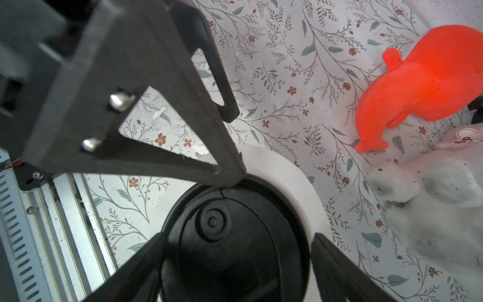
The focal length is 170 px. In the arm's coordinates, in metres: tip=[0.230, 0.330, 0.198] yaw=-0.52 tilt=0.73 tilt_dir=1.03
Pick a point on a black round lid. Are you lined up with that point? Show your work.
Black round lid: pixel (237, 255)
Where the gripper would land if lowered vertically: (240, 244)
Error right in the image ≈ -0.002 m
Error up in the image ≈ -0.003 m
Image right, in the arm's axes = (cos(yaw), sin(yaw)) = (cos(-0.52), sin(-0.52)) = (0.868, -0.497)
Image up, in the arm's axes = (-sin(yaw), cos(yaw)) = (0.497, 0.868)
Move = error right × image right + error up × image up = -0.002 × (0.868, -0.497) + (-0.003) × (0.497, 0.868) = (-0.003, -0.002) m
Target = tip + move = (0.230, 0.330) + (-0.003, -0.002) = (0.227, 0.328) m
Distance to move = √((-0.003)² + (-0.002)²) = 0.004 m
Lined up (within 0.02 m)? 0.004 < 0.02, so yes
